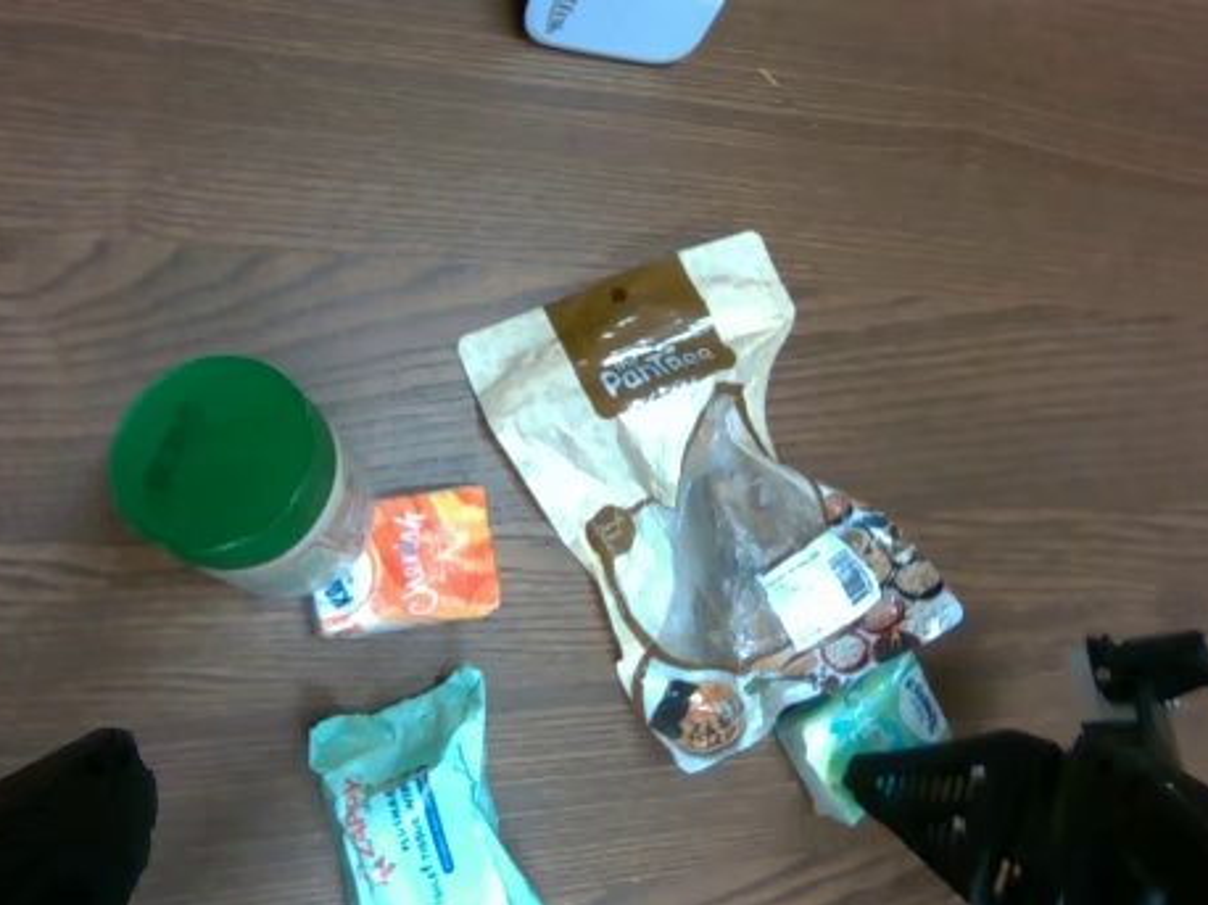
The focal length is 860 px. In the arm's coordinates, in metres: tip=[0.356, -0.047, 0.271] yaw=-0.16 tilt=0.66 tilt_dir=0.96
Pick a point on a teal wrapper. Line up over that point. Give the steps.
Teal wrapper: at (439, 887)
Spot straight below the gripper: (353, 640)
Gap right in the image: about 0.036 m
Gap up in the image: about -0.096 m
Image right, in the arm's axes = (cos(yaw), sin(yaw)) = (cos(-0.16), sin(-0.16)) = (0.987, -0.159)
Image up, in the arm's axes = (-sin(yaw), cos(yaw)) = (0.159, 0.987)
Move = gap right * image right + gap up * image up = 0.036 * (0.987, -0.159) + (-0.096) * (0.159, 0.987) = (0.020, -0.100) m
New position = tip + move = (0.356, -0.047) + (0.020, -0.100) = (0.376, -0.147) m
Distance to move = sqrt(0.020^2 + (-0.100)^2) = 0.102 m
Already lined up (within 0.02 m)? 0.102 >= 0.02, so no
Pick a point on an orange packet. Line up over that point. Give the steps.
Orange packet: at (420, 579)
Spot straight below the gripper: (353, 640)
Gap right in the image: about 0.024 m
Gap up in the image: about 0.024 m
Image right, in the arm's axes = (cos(yaw), sin(yaw)) = (cos(-0.16), sin(-0.16)) = (0.987, -0.159)
Image up, in the arm's axes = (-sin(yaw), cos(yaw)) = (0.159, 0.987)
Move = gap right * image right + gap up * image up = 0.024 * (0.987, -0.159) + 0.024 * (0.159, 0.987) = (0.028, 0.020) m
New position = tip + move = (0.356, -0.047) + (0.028, 0.020) = (0.384, -0.027) m
Distance to move = sqrt(0.028^2 + 0.020^2) = 0.034 m
Already lined up (within 0.02 m)? 0.034 >= 0.02, so no
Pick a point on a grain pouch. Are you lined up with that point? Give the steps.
Grain pouch: at (771, 592)
Spot straight below the gripper: (353, 640)
Gap right in the image: about 0.177 m
Gap up in the image: about 0.020 m
Image right, in the arm's axes = (cos(yaw), sin(yaw)) = (cos(-0.16), sin(-0.16)) = (0.987, -0.159)
Image up, in the arm's axes = (-sin(yaw), cos(yaw)) = (0.159, 0.987)
Move = gap right * image right + gap up * image up = 0.177 * (0.987, -0.159) + 0.020 * (0.159, 0.987) = (0.178, -0.008) m
New position = tip + move = (0.356, -0.047) + (0.178, -0.008) = (0.534, -0.055) m
Distance to move = sqrt(0.178^2 + (-0.008)^2) = 0.178 m
Lined up (within 0.02 m)? 0.178 >= 0.02, so no
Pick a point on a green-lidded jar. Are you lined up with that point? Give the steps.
Green-lidded jar: at (238, 486)
Spot straight below the gripper: (353, 640)
Gap right in the image: about -0.044 m
Gap up in the image: about 0.051 m
Image right, in the arm's axes = (cos(yaw), sin(yaw)) = (cos(-0.16), sin(-0.16)) = (0.987, -0.159)
Image up, in the arm's axes = (-sin(yaw), cos(yaw)) = (0.159, 0.987)
Move = gap right * image right + gap up * image up = -0.044 * (0.987, -0.159) + 0.051 * (0.159, 0.987) = (-0.035, 0.057) m
New position = tip + move = (0.356, -0.047) + (-0.035, 0.057) = (0.321, 0.010) m
Distance to move = sqrt((-0.035)^2 + 0.057^2) = 0.067 m
Lined up (within 0.02 m)? 0.067 >= 0.02, so no
